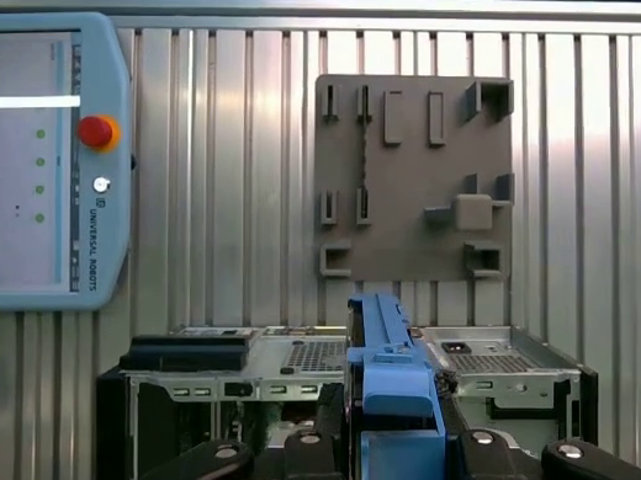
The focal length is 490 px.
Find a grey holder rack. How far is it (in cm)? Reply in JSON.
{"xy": [413, 174], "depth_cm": 51.1}
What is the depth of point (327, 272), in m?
0.473
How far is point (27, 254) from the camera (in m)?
0.478
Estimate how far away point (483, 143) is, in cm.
51.6
